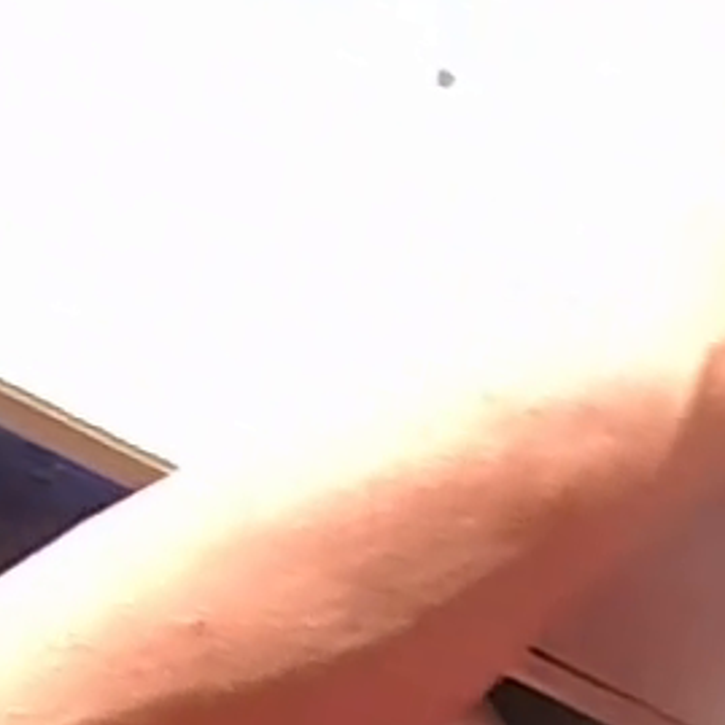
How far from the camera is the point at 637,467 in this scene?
13.29 inches

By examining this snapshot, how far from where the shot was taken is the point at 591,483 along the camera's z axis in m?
0.331

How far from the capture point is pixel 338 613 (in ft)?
0.972

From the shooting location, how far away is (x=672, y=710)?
0.362m

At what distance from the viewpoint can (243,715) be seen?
287 mm

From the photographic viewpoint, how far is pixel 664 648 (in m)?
0.359

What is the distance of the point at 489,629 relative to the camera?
12.78 inches

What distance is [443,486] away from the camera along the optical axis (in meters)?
0.315

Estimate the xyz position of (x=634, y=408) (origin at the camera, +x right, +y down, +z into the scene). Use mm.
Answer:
(61, 10, 336)

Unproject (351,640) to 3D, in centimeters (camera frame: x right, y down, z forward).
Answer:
(-0.2, 5.5, 29.7)

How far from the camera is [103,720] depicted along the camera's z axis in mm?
272
